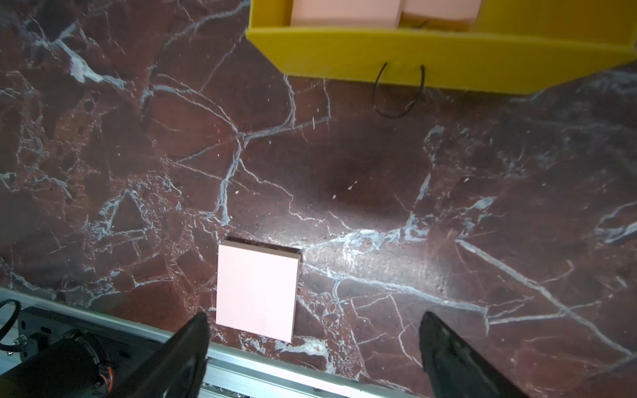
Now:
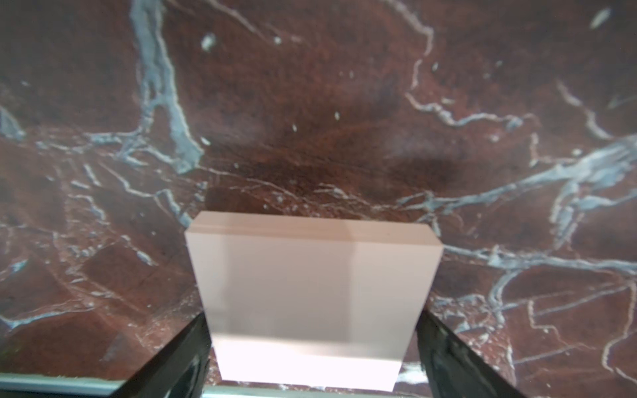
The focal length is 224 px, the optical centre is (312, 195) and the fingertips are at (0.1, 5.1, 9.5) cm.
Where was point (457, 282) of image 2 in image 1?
[317, 284]
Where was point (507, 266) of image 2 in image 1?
[335, 278]
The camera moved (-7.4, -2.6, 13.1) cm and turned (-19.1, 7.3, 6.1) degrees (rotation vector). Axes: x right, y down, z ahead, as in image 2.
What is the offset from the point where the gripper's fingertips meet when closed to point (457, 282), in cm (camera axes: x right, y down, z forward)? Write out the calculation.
Same point in image 1: (317, 284)
Lens distortion: small
Corrected for the turn = (317, 284) rotated by (19.1, -7.3, -6.1) degrees = (294, 206)
Parallax in x = 294 - 457 = -163 px
Pixels from centre = 294 - 312 = -18 px
Depth = (focal length · move right - pixels from centre · move ahead) / parallax = (224 · (-7.4) - (-18) · 13.1) / (-163) = (-1657.6 - (-235.8)) / (-163) = -1421.8 / (-163) = 8.7 cm
Right of the camera ≈ 5.6 cm
Down from the camera ≈ 3.1 cm
From the fingertips = (right, down, depth) - fingertips = (5.6, 3.1, 8.7) - (0.1, 5.1, 9.5) = (5.5, -2.0, -0.8) cm
Is that point where the fingertips would close? no
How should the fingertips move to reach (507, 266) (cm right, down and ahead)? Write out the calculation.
Same point in image 1: (335, 278)
Lens distortion: small
Corrected for the turn = (335, 278) rotated by (19.1, -7.3, -6.1) degrees = (310, 198)
Parallax in x = 310 - 507 = -197 px
Pixels from centre = 310 - 312 = -2 px
Depth = (focal length · move right - pixels from centre · move ahead) / parallax = (224 · (-7.4) - (-2) · 13.1) / (-197) = (-1657.6 - (-26.2)) / (-197) = -1631.4 / (-197) = 8.3 cm
Right of the camera = (x - centre x) · depth / focal length = (507 - 312) · 8.3 / 224 = 7.2 cm
Down from the camera = (y - centre y) · depth / focal length = (266 - 195) · 8.3 / 224 = 2.6 cm
From the fingertips = (right, down, depth) - fingertips = (7.2, 2.6, 8.3) - (0.1, 5.1, 9.5) = (7.1, -2.5, -1.2) cm
Is that point where the fingertips would close? no
